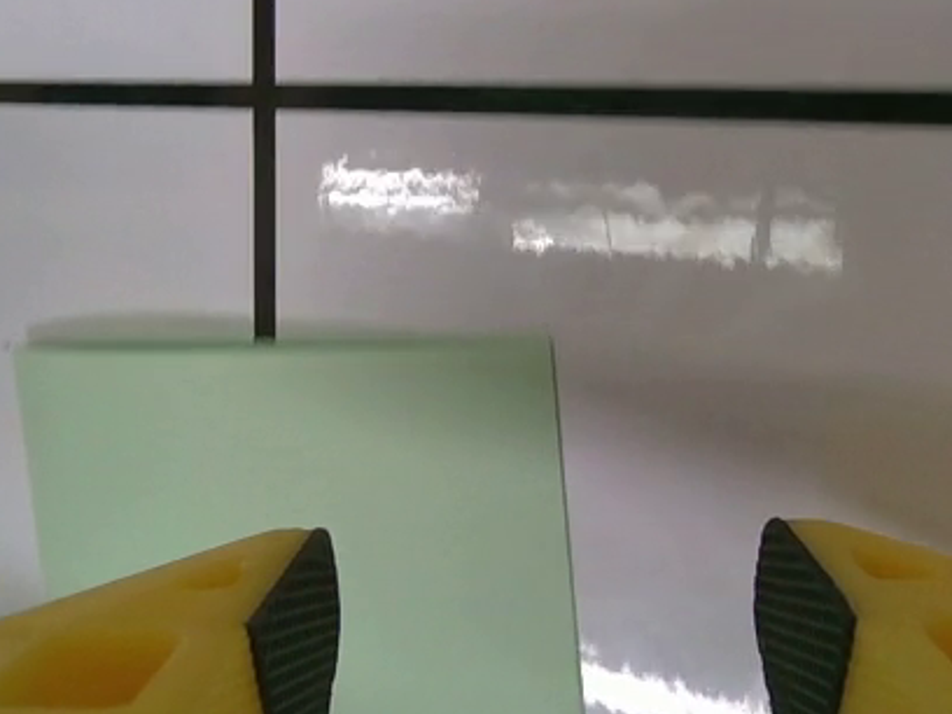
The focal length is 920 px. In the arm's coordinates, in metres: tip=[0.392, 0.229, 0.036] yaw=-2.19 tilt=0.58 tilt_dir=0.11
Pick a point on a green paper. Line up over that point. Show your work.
Green paper: pixel (416, 446)
Going straight down, the gripper lands at: (619, 504)
Gap right in the image ≈ -0.028 m
Gap up in the image ≈ 0.005 m
Image right, in the arm's axes = (cos(yaw), sin(yaw)) = (cos(-2.19), sin(-2.19)) = (-0.580, -0.814)
Image up, in the arm's axes = (-sin(yaw), cos(yaw)) = (0.814, -0.580)
Move = gap right · image right + gap up · image up = -0.028 · (-0.580, -0.814) + 0.005 · (0.814, -0.580) = (0.020, 0.020) m
Target = tip + move = (0.392, 0.229) + (0.020, 0.020) = (0.412, 0.249) m
Length of the move = √(0.020² + 0.020²) = 0.028 m
Lined up before the move (within 0.02 m)? 0.028 ≥ 0.02, so no
